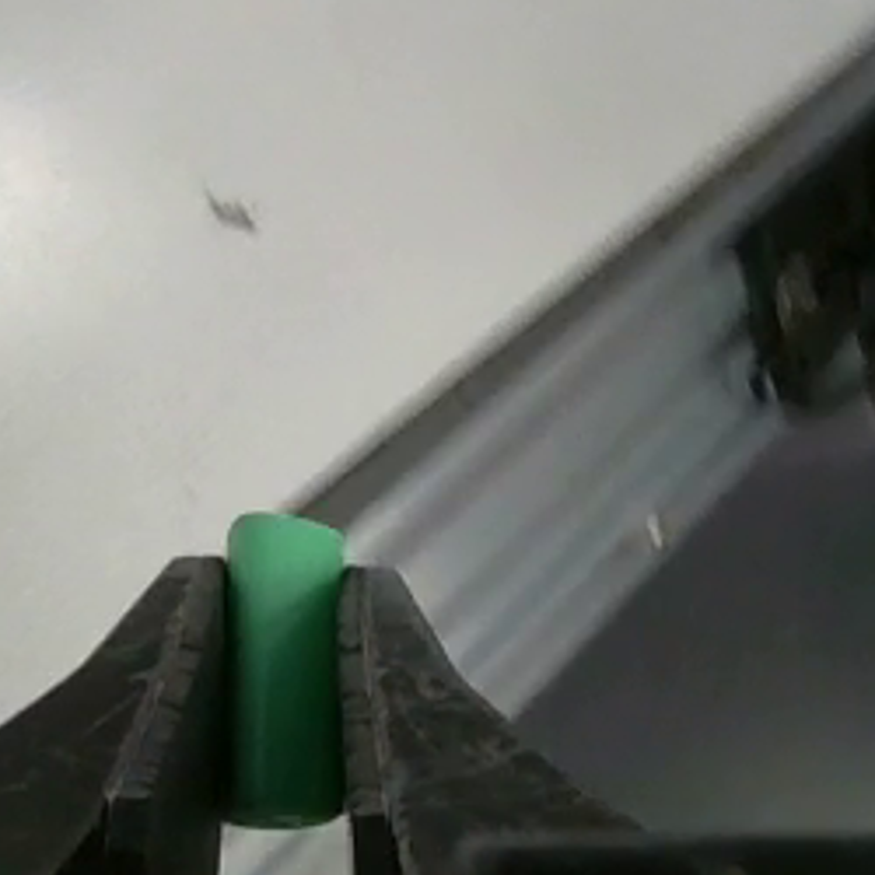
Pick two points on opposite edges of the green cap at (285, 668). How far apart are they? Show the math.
True size: about 3.1 cm
Opposite edges: (285, 516), (285, 827)
Size in pixels = 827 - 516 = 311 px
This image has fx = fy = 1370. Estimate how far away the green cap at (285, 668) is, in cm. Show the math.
Depth = focal length * true size / size in pixels = 1370 * 3.1 / 311 = 13.7 cm
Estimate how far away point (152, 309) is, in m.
0.290
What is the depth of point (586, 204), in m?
0.386
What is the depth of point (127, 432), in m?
0.291
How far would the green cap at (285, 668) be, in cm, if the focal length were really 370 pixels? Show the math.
Depth = focal length * true size / size in pixels = 370 * 3.1 / 311 = 3.7 cm
